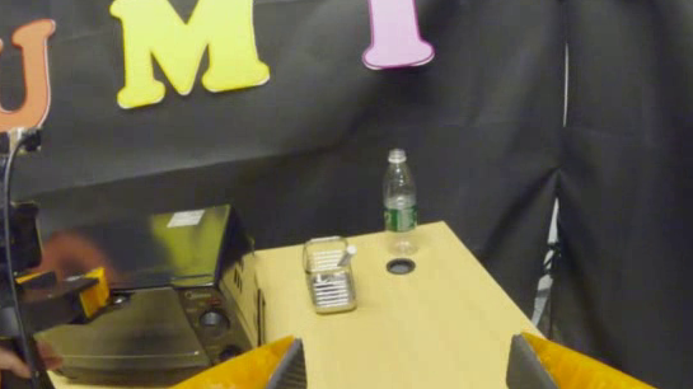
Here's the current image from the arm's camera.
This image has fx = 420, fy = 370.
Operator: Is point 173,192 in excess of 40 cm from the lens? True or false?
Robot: True
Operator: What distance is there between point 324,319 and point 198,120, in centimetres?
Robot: roughly 53.9 cm
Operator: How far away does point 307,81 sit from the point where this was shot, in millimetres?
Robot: 844 mm or so.
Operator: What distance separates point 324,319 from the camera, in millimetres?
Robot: That's 609 mm.
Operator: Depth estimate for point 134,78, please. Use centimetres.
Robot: Roughly 77.5 cm.
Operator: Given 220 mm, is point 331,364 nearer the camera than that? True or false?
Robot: False
